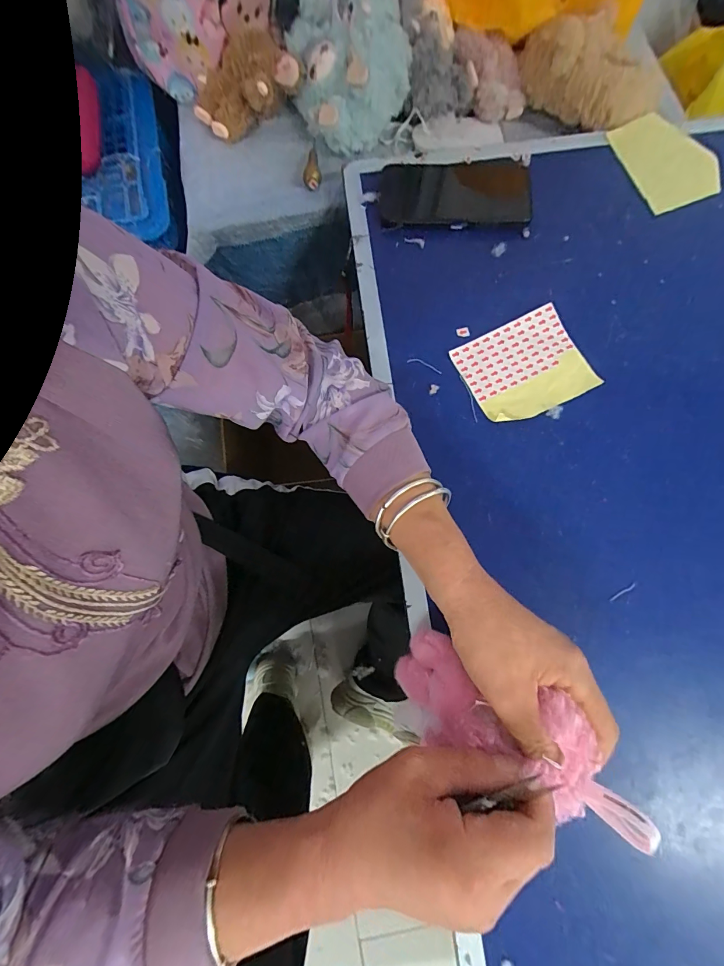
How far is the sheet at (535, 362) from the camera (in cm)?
38.6
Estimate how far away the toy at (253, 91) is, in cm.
46.5
